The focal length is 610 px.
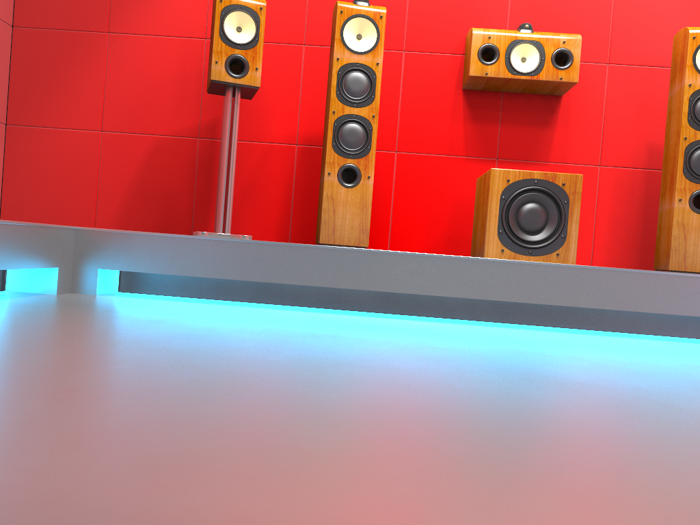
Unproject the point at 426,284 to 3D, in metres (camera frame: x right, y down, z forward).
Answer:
(0.28, 0.08, 2.23)

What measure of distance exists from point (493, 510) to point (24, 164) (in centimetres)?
319

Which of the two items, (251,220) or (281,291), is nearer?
(281,291)

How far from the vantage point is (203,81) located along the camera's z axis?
3055 mm

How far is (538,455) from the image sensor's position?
76 centimetres

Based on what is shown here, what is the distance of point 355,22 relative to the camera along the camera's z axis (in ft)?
8.12

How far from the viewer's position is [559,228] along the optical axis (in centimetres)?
238

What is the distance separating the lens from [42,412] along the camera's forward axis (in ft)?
2.57

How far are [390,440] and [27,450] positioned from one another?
42 centimetres

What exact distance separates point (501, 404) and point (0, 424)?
0.74 m

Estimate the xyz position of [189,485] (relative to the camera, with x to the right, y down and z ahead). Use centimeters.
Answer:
(-15, 22, 59)

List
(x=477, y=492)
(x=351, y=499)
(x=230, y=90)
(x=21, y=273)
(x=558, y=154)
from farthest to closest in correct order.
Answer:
1. (x=558, y=154)
2. (x=230, y=90)
3. (x=21, y=273)
4. (x=477, y=492)
5. (x=351, y=499)

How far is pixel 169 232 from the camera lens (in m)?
3.07

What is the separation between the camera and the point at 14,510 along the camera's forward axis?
20.0 inches

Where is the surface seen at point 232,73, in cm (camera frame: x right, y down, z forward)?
(-48, -78, 249)

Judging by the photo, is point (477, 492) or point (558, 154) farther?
point (558, 154)

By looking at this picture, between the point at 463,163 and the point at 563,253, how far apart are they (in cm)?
82

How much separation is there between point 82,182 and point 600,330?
2.55 meters

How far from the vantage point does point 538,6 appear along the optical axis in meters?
2.98

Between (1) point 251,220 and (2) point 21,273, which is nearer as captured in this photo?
(2) point 21,273

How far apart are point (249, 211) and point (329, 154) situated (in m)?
0.75

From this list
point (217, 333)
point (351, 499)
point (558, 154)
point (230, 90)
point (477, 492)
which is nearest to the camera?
point (351, 499)

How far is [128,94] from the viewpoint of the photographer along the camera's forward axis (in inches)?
121
